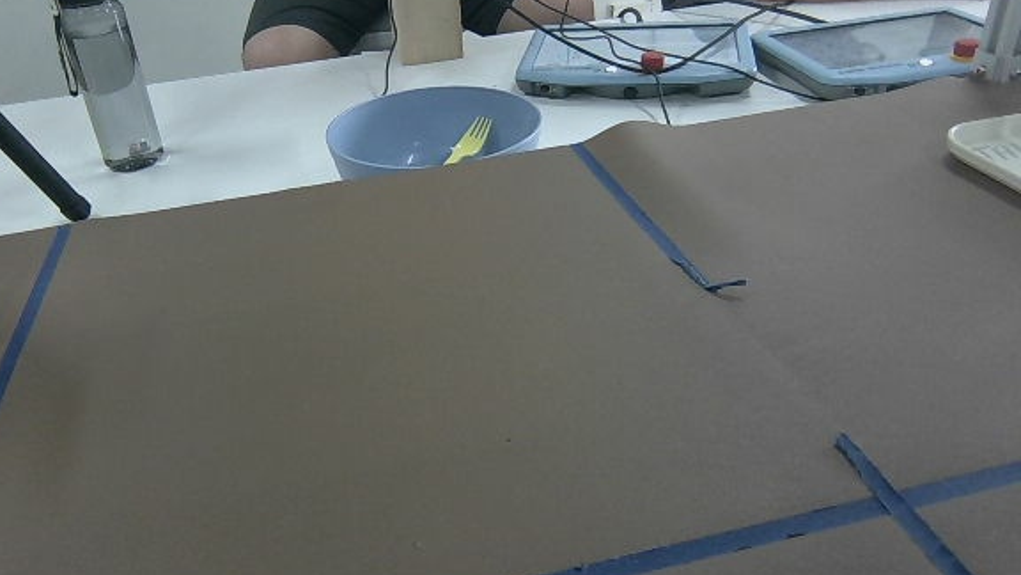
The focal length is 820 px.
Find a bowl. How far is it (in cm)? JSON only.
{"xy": [408, 130], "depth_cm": 75.1}
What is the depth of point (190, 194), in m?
0.81
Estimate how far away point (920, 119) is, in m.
0.49
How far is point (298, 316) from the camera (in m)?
0.48
